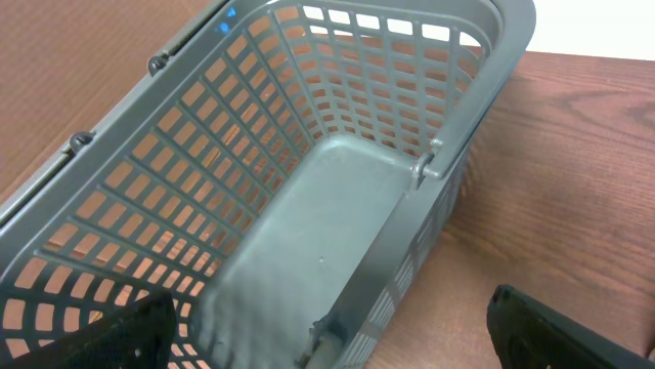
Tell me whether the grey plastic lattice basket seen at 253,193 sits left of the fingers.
yes
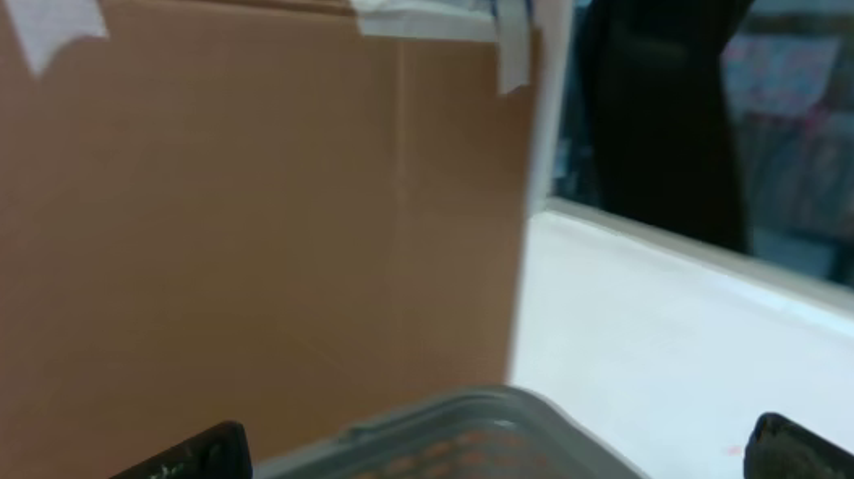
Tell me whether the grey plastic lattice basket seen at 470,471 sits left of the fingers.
yes
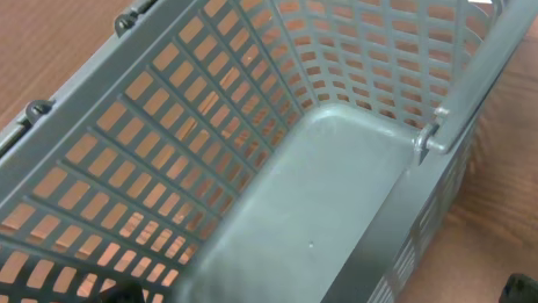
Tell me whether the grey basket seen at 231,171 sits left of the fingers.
yes
